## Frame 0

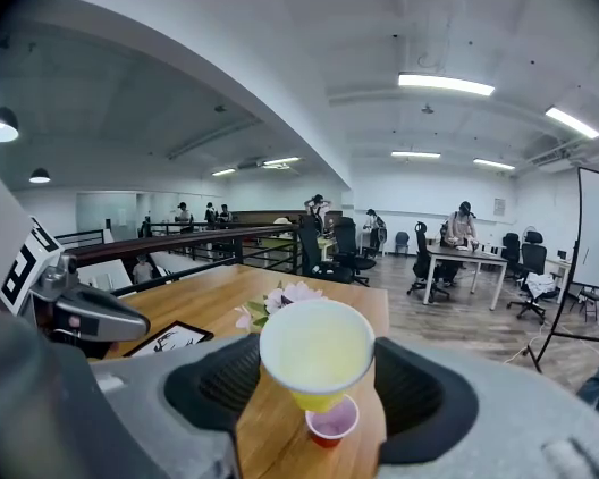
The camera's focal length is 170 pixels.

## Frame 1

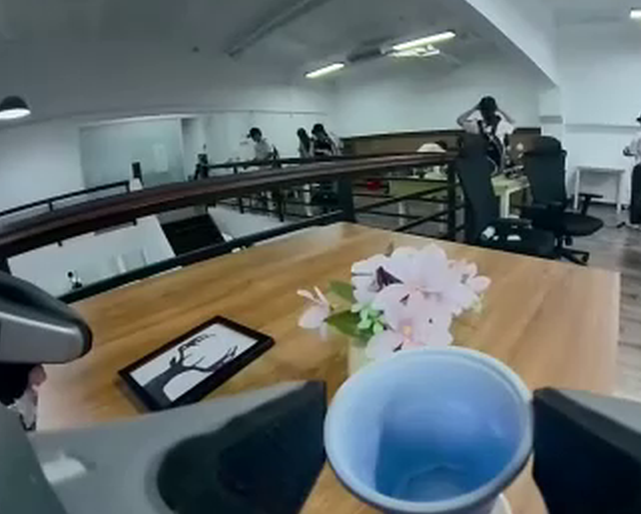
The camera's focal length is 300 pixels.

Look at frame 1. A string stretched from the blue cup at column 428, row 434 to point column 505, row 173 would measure 296 centimeters.
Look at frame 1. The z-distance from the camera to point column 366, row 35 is 482 centimeters.
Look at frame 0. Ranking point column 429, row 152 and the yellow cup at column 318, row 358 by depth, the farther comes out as point column 429, row 152.
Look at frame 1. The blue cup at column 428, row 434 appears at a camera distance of 11 centimeters.
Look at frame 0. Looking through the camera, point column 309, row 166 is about 571 centimeters away.
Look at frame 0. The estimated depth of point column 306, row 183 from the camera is 584 centimeters.
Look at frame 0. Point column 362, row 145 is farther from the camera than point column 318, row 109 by 189 centimeters.
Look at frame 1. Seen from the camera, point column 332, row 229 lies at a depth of 117 centimeters.
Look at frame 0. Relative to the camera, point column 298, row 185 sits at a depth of 596 centimeters.
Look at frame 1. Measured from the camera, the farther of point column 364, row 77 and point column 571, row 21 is point column 364, row 77.
